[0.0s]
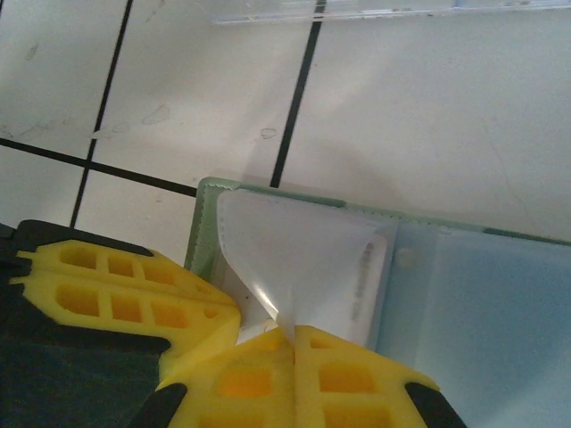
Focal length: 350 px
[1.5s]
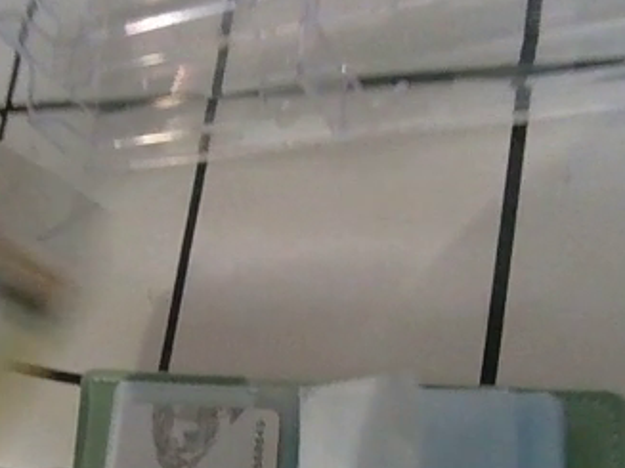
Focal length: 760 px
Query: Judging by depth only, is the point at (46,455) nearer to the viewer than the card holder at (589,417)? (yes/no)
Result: no
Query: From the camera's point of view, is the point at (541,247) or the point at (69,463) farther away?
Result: point at (69,463)
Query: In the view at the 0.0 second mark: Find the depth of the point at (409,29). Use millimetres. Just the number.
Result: 123
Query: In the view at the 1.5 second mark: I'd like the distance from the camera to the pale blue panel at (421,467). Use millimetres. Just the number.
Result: 178
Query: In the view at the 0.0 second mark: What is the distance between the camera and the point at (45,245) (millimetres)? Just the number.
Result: 99
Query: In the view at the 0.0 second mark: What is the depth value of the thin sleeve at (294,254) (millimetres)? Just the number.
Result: 117
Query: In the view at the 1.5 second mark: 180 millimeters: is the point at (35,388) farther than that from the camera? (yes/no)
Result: yes
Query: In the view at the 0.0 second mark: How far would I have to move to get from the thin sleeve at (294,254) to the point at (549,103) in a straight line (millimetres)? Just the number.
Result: 91
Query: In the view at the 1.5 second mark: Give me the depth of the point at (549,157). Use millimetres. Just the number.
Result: 201
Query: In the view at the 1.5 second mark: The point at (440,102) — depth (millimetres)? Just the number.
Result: 218
